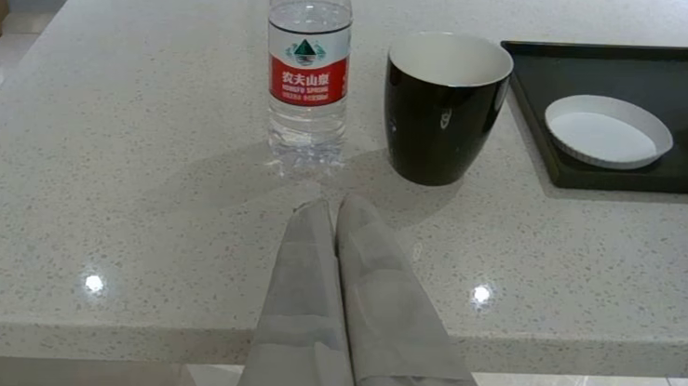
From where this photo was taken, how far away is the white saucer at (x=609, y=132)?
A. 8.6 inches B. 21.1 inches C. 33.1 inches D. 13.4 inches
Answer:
B.
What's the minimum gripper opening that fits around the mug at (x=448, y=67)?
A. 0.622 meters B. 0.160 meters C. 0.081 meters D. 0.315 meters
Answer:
C.
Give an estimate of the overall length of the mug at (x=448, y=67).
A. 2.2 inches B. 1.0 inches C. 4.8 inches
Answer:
C.
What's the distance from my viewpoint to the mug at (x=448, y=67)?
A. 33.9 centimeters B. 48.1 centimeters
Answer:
B.
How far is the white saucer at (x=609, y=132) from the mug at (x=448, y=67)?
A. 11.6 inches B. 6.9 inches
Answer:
B.
